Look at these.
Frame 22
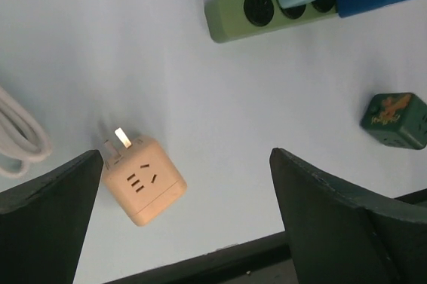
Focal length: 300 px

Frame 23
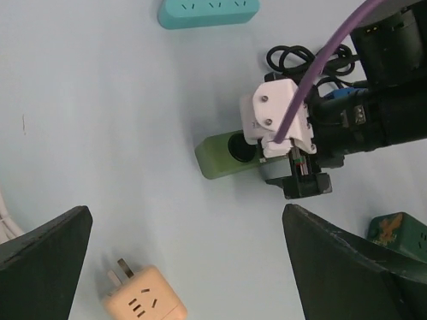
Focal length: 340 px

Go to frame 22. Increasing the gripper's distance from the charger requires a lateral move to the right.
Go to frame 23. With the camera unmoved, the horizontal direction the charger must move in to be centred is right.
